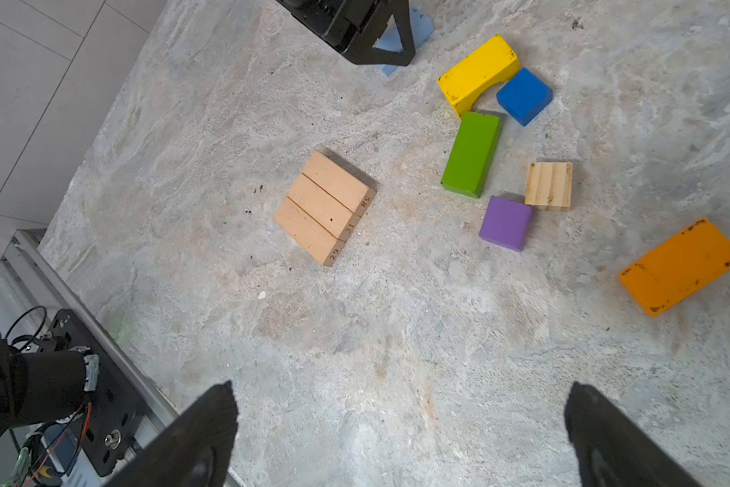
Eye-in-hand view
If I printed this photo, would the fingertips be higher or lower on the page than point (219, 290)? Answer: Lower
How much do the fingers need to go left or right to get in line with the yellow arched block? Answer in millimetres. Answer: right 65
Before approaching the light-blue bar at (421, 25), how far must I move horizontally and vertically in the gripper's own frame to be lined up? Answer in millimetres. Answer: right 25, up 68
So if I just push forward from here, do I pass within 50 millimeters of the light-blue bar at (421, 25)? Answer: No
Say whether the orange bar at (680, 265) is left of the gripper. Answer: No
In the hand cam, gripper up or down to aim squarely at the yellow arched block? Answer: up
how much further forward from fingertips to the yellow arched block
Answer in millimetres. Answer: 230
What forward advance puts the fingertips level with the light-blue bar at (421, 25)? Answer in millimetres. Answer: 305
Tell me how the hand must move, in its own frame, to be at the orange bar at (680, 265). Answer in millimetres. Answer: right 167, down 41, forward 111
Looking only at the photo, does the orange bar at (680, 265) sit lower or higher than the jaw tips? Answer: Higher
